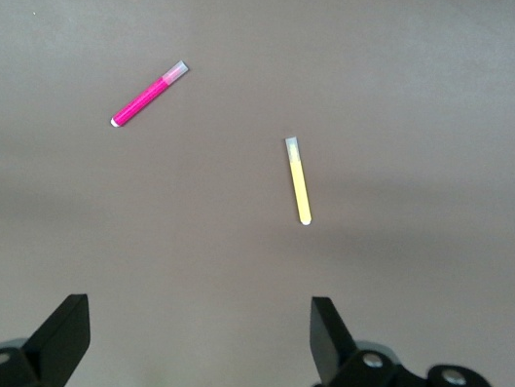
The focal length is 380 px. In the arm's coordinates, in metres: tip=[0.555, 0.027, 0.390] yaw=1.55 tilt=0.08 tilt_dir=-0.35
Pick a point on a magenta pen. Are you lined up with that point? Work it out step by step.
Magenta pen: pixel (128, 112)
Spot straight below the gripper: (226, 157)
Error right in the image ≈ -0.138 m
Error up in the image ≈ 0.066 m
Image right, in the arm's axes = (cos(yaw), sin(yaw)) = (cos(1.55), sin(1.55)) = (0.021, 1.000)
Image up, in the arm's axes = (-sin(yaw), cos(yaw)) = (-1.000, 0.021)
Move = error right × image right + error up × image up = -0.138 × (0.021, 1.000) + 0.066 × (-1.000, 0.021) = (-0.069, -0.137) m
Goal = tip + move = (0.555, 0.027) + (-0.069, -0.137) = (0.486, -0.110) m
Length of the move = √((-0.069)² + (-0.137)²) = 0.153 m
Lined up (within 0.02 m)? 0.153 ≥ 0.02, so no
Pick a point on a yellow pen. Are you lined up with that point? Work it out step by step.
Yellow pen: pixel (292, 142)
Spot straight below the gripper: (226, 157)
Error right in the image ≈ 0.096 m
Error up in the image ≈ 0.021 m
Image right, in the arm's axes = (cos(yaw), sin(yaw)) = (cos(1.55), sin(1.55)) = (0.021, 1.000)
Image up, in the arm's axes = (-sin(yaw), cos(yaw)) = (-1.000, 0.021)
Move = error right × image right + error up × image up = 0.096 × (0.021, 1.000) + 0.021 × (-1.000, 0.021) = (-0.019, 0.096) m
Goal = tip + move = (0.555, 0.027) + (-0.019, 0.096) = (0.536, 0.123) m
Length of the move = √((-0.019)² + 0.096²) = 0.098 m
Lined up (within 0.02 m)? 0.098 ≥ 0.02, so no
